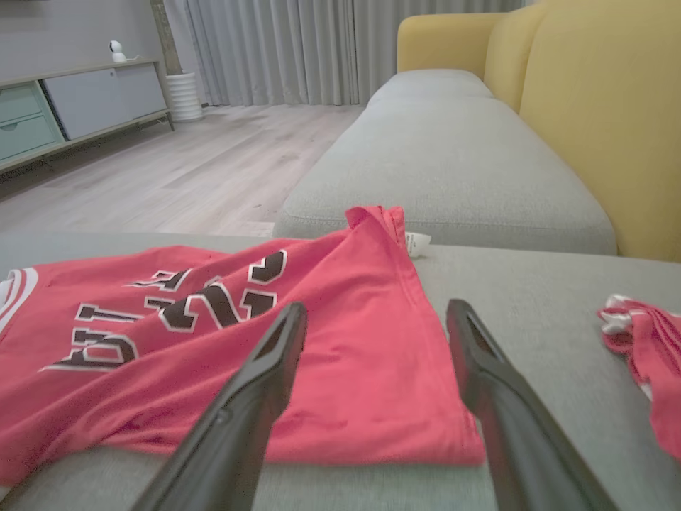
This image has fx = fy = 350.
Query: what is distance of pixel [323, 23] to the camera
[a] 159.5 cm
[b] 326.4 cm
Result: [b] 326.4 cm
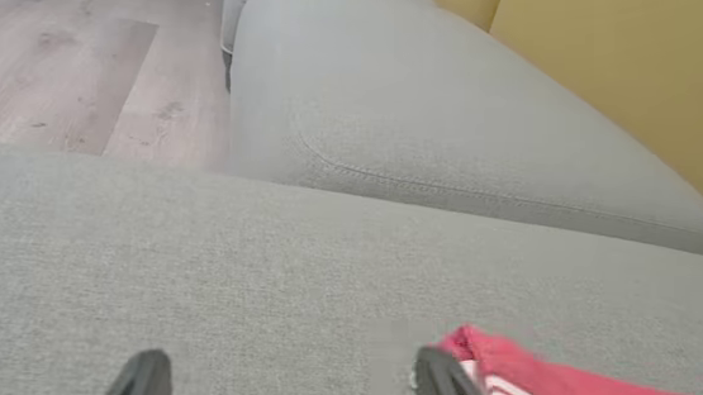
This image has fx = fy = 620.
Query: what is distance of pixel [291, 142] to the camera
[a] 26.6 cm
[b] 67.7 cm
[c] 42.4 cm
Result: [b] 67.7 cm
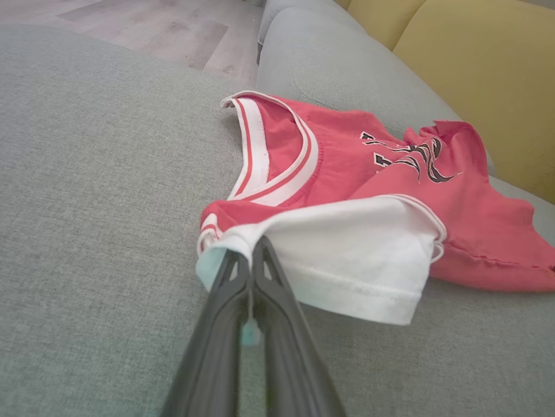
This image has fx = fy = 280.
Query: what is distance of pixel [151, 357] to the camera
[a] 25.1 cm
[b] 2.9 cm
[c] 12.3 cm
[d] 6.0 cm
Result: [c] 12.3 cm
